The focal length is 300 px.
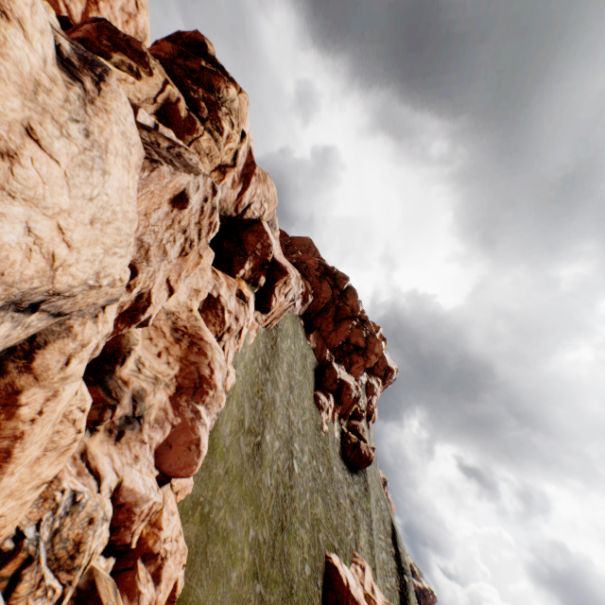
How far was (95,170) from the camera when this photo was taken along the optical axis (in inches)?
118

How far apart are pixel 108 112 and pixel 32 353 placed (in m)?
3.05

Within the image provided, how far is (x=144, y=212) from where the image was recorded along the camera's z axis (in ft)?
24.8

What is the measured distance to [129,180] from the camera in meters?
3.62

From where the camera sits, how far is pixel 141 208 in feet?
24.1

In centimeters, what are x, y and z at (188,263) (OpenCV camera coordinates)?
(-383, -132, 1018)

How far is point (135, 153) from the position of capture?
3.70 metres

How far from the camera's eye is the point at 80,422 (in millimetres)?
5262

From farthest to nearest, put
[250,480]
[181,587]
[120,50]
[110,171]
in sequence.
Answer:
[250,480], [181,587], [120,50], [110,171]

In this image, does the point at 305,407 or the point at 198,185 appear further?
the point at 305,407

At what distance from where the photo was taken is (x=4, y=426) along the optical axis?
3.75m

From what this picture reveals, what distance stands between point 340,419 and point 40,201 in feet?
181

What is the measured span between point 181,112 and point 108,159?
39.1 feet

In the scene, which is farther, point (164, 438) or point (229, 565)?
point (229, 565)

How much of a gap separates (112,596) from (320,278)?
4515cm

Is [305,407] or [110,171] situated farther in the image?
[305,407]

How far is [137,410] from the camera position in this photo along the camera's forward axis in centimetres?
1123

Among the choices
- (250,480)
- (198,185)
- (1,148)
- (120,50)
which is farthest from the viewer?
(250,480)

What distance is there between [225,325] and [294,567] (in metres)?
23.0

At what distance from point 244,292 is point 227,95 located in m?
12.6

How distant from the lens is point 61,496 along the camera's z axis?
7906 mm

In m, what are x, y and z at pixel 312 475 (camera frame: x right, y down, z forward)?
(1.20, 20.78, 36.44)

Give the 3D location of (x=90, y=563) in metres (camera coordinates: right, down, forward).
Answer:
(-6.22, 7.66, 8.87)
